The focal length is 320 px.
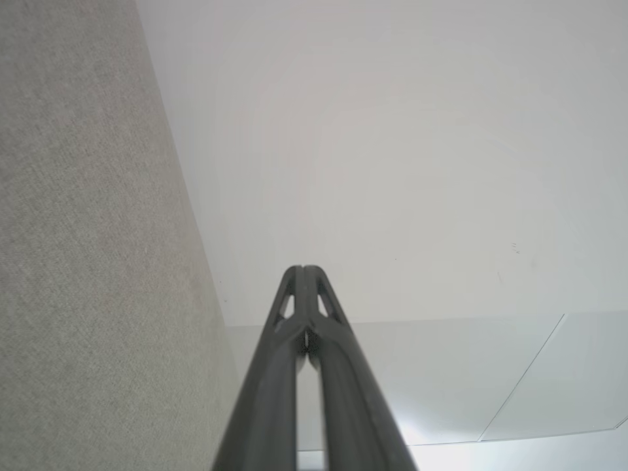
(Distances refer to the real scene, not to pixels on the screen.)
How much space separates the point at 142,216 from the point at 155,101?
0.436 feet

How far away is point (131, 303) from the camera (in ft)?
0.822

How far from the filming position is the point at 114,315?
0.756 feet

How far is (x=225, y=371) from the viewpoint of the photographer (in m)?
0.546

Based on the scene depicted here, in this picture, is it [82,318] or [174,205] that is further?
[174,205]

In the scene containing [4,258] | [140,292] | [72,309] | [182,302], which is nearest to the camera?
[4,258]

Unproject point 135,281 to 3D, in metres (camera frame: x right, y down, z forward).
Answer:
(-0.146, 0.038, 0.260)

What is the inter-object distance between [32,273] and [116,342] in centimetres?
9.0

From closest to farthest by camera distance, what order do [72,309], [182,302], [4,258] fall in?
1. [4,258]
2. [72,309]
3. [182,302]

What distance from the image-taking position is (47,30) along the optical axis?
0.176 m

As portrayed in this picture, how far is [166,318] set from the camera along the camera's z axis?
0.312 meters

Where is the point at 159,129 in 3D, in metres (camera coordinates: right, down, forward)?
(-0.164, -0.113, 0.333)

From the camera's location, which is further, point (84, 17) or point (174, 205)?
point (174, 205)

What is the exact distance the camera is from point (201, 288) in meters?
0.431

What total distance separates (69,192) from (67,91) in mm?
65

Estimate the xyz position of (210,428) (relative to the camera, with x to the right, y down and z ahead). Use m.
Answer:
(-0.141, 0.265, 0.439)

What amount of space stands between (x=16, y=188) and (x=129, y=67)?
17.5 cm

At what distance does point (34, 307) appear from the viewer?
0.536 ft

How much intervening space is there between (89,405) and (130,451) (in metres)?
0.070

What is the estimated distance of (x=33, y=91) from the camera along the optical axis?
0.166m

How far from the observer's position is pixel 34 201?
0.165 m

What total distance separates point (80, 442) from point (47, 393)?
4.8cm
